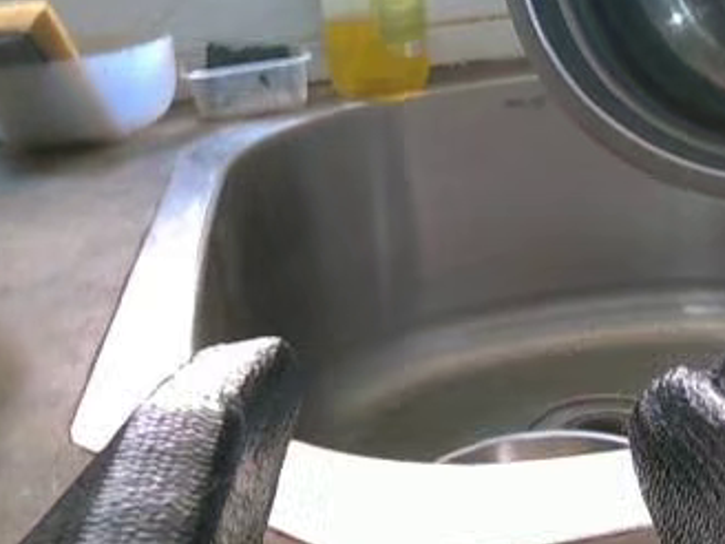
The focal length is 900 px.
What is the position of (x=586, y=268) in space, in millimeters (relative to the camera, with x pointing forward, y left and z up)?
(656, -166, 2)

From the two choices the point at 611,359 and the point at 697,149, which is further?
the point at 611,359

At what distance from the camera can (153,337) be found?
0.30 m

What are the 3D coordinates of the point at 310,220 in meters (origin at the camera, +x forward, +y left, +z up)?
(0.570, 0.033, 0.032)

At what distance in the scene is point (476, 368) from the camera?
634mm

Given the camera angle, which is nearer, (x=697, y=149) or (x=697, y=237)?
(x=697, y=149)

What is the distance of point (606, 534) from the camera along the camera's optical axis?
17.7 centimetres

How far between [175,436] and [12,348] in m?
0.25

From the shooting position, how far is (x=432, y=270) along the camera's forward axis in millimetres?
639

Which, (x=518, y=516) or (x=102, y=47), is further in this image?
(x=102, y=47)

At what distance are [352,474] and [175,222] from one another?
22.8 centimetres

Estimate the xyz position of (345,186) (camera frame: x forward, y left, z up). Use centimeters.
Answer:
(59.1, 1.1, 5.5)

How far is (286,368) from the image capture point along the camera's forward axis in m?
0.10

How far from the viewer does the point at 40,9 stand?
520mm

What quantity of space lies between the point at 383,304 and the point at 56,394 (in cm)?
37.2

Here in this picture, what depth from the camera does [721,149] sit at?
226mm

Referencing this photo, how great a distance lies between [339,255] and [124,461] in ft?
1.71

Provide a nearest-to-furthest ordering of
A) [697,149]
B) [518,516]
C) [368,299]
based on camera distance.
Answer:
[518,516]
[697,149]
[368,299]

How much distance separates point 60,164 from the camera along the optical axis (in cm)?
53.9

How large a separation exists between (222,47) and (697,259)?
0.37 metres

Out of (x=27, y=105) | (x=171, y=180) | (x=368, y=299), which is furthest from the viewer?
(x=368, y=299)

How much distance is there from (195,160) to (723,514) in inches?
17.62

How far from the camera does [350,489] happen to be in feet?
0.66
